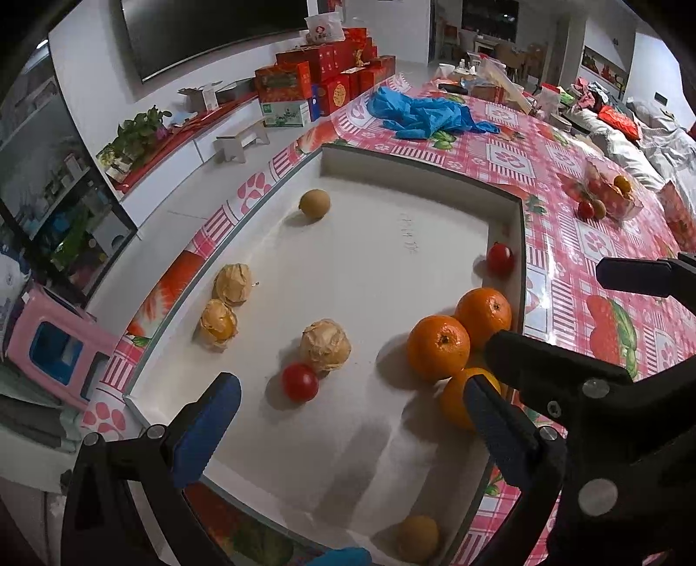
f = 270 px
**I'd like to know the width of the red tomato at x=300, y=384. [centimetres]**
2.0 cm

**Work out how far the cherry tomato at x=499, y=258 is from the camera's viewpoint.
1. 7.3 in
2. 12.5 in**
1

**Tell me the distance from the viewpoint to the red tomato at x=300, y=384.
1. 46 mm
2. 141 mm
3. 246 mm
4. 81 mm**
2

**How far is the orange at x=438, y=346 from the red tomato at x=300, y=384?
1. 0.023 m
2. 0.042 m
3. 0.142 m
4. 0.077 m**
4

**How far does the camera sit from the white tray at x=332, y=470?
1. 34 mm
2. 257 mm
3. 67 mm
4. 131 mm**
4

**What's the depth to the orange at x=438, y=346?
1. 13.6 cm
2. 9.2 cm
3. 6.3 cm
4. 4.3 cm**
1

